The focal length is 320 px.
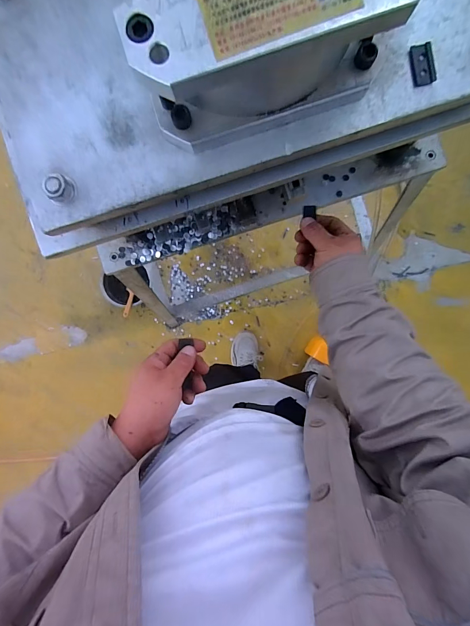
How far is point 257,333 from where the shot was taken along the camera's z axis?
1362 mm

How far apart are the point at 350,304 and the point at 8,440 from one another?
170.7 cm

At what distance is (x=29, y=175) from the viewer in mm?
329

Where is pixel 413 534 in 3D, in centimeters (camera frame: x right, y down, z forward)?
(12.0, 14.9, 21.8)

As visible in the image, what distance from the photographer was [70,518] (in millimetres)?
300

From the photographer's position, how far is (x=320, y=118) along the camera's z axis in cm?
31.9

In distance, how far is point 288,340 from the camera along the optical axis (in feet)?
4.404

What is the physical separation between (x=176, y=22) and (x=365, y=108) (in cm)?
19.3

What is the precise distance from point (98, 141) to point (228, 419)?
325 mm

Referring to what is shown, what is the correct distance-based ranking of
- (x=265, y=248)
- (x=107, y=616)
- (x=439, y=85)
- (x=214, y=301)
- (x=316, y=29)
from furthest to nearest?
(x=265, y=248) → (x=214, y=301) → (x=439, y=85) → (x=316, y=29) → (x=107, y=616)

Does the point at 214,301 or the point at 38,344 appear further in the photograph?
the point at 38,344

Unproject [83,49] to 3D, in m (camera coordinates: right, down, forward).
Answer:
(-0.150, -0.261, 0.320)

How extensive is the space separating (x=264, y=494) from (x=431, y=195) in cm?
143.6

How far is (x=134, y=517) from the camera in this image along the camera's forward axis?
0.782 ft

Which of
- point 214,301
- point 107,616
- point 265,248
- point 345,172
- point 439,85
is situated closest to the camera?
point 107,616

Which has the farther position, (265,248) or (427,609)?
(265,248)

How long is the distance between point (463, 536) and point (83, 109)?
46.0 cm

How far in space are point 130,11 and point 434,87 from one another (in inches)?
10.95

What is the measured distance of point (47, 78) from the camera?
322 mm

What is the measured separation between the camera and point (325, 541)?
207mm

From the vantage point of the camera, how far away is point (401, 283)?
130.8 cm

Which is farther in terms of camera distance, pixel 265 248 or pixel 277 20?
pixel 265 248

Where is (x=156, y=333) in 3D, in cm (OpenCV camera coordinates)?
(-33.5, 8.7, 138.4)
